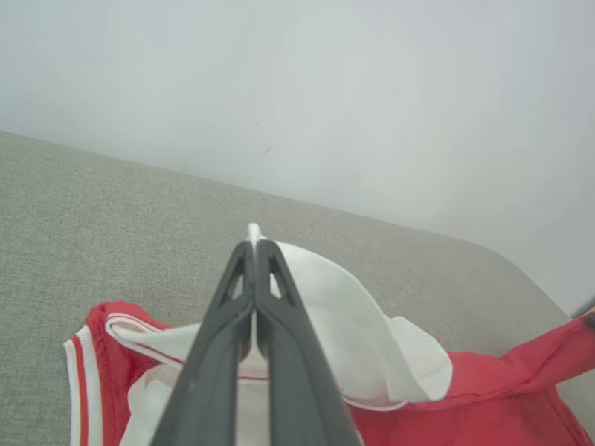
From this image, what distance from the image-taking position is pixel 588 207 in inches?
37.72

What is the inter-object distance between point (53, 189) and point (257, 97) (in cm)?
33.7

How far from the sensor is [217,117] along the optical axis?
1.759 ft

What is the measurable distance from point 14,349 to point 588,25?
89.2 cm

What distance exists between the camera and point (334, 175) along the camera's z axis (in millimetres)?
662

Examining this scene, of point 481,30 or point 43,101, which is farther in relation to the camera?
point 481,30

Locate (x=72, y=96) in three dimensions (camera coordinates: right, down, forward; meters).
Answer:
(-0.302, -0.172, 0.451)

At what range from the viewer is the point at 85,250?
9.36 inches

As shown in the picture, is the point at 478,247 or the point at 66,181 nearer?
the point at 66,181

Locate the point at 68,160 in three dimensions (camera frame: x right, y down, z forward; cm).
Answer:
(-22.4, -6.2, 32.7)

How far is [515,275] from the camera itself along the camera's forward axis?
0.638m

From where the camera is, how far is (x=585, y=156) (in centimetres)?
84.3

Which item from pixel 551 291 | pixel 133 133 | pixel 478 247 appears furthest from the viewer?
pixel 551 291

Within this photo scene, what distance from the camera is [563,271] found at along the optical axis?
3.665 ft

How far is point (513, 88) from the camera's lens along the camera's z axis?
678 mm

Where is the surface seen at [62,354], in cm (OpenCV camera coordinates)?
(-12.9, 7.2, 17.6)

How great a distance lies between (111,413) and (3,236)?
0.479 ft

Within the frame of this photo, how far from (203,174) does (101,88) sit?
0.631 feet

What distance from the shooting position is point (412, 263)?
1.530 ft

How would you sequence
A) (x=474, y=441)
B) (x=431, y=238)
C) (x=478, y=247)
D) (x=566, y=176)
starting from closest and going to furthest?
(x=474, y=441) < (x=431, y=238) < (x=478, y=247) < (x=566, y=176)

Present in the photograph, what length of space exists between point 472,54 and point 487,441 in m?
0.566

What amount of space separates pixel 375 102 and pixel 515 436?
48.2 cm

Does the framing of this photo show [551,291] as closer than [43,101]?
No
